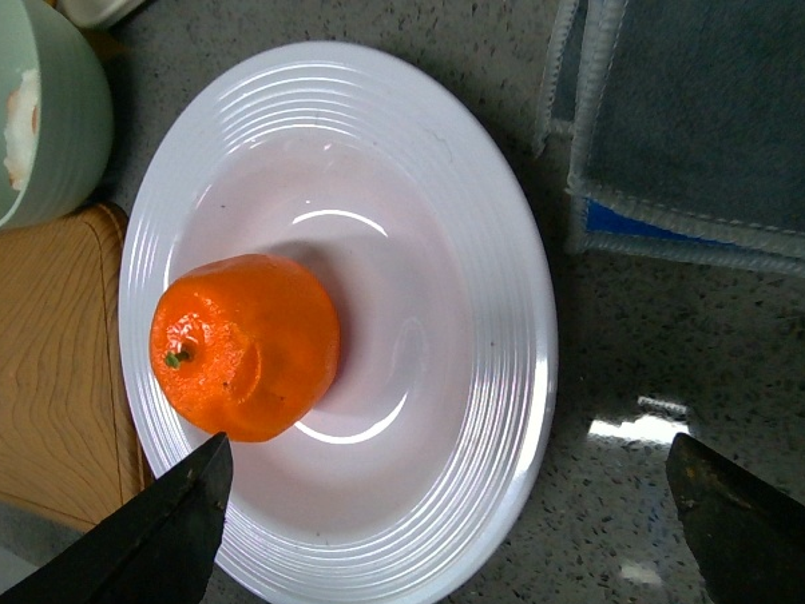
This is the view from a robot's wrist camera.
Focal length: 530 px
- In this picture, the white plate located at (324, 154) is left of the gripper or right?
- left
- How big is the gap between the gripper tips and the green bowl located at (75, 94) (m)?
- about 0.280 metres
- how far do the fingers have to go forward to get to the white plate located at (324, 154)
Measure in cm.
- about 13.3 centimetres
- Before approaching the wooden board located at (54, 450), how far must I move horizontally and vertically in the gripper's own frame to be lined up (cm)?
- 23.9 centimetres to the left; 18.2 centimetres down
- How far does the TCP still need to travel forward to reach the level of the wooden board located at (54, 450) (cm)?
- about 19.0 centimetres
